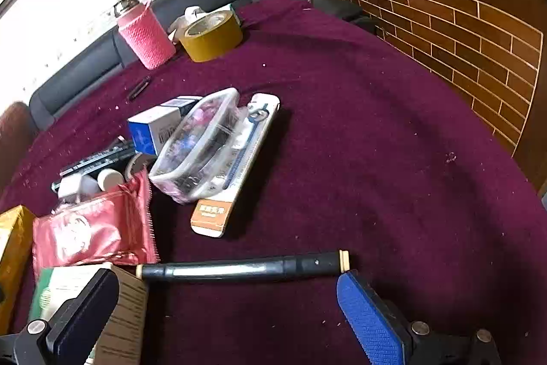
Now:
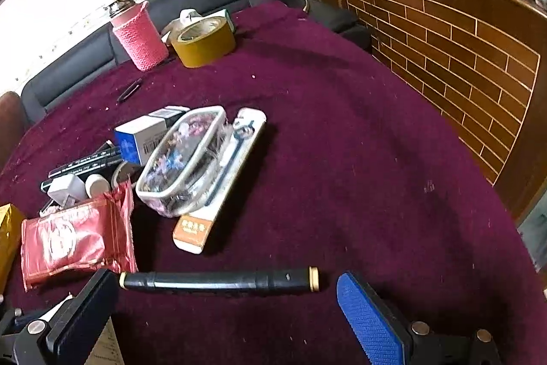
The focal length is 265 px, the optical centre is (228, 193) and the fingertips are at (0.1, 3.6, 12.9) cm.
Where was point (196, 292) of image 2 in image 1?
[216, 280]
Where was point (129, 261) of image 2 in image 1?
[146, 252]
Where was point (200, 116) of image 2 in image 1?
[214, 101]
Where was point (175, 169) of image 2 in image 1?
[188, 149]
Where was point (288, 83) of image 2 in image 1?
[299, 69]
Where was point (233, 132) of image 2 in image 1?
[247, 115]
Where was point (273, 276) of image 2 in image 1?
[300, 260]
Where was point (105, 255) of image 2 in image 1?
[122, 247]
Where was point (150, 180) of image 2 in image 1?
[163, 164]
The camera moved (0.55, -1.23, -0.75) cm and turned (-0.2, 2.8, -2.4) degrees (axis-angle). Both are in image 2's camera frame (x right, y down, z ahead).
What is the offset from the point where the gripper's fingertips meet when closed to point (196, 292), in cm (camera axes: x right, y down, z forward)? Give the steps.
In image 1: (216, 280)
Lens distortion: too large to triangulate
Estimated depth ≈ 17.0 cm
Right of the camera ≈ -2.2 cm
Down from the camera ≈ 6.7 cm
Offset = (right, down, depth) - fingertips = (-2.2, 6.7, 17.0) - (0.1, 3.6, 12.9) = (-2.3, 3.1, 4.1) cm
Between the fingers? no
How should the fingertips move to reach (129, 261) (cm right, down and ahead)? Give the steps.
In image 1: (146, 252)
Lens distortion: too large to triangulate
Estimated depth ≈ 19.7 cm
Right of the camera ≈ -7.9 cm
Down from the camera ≈ 5.4 cm
Offset = (right, down, depth) - fingertips = (-7.9, 5.4, 19.7) - (0.1, 3.6, 12.9) = (-8.0, 1.8, 6.8) cm
Between the fingers? no
